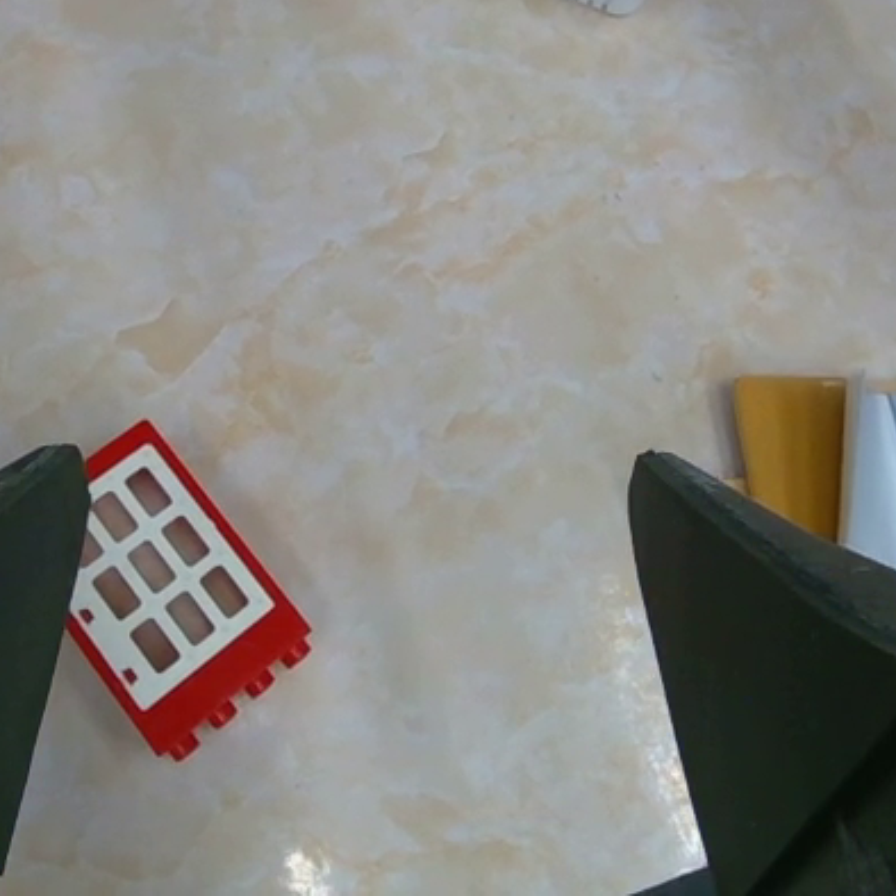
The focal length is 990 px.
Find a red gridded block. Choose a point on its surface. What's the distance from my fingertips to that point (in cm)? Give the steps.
Where the fingertips would meet: pixel (350, 478), depth ~ 14.9 cm
Red gridded block: pixel (183, 624), depth ~ 32.6 cm
Ahead = object depth - fingertip depth = 32.6 - 14.9 = 17.7 cm
Right of the fingertips ~ -5.6 cm
Down from the fingertips ~ 7.1 cm
Distance = sqrt(ahead**2 + right**2 + down**2) = sqrt(17.7**2 + (-5.6)**2 + 7.1**2) = 19.9 cm
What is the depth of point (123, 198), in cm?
42.1
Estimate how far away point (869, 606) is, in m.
0.086
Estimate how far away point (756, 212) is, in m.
0.453
